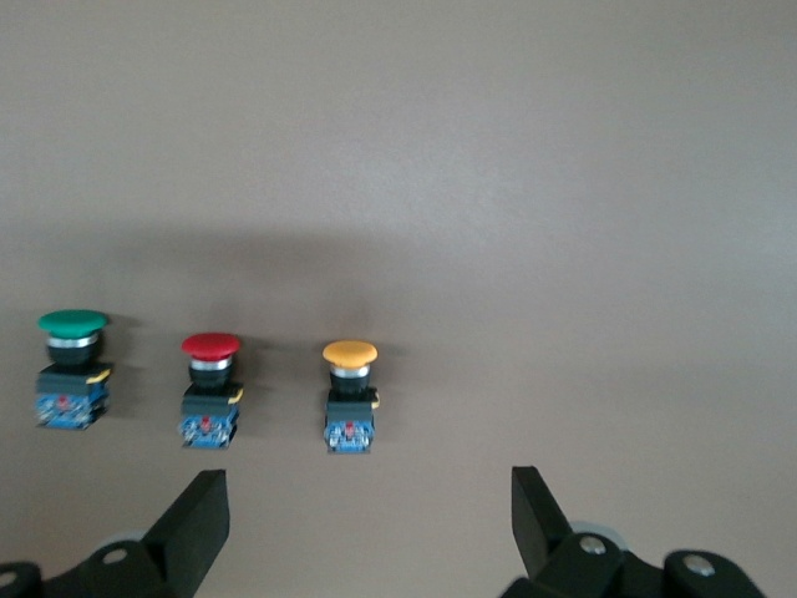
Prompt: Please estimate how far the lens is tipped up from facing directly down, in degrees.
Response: 11

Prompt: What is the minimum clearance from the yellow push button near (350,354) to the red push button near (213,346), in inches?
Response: 2.4

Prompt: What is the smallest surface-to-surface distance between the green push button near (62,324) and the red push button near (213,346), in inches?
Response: 2.3

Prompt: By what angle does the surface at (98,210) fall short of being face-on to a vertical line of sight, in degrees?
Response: 0

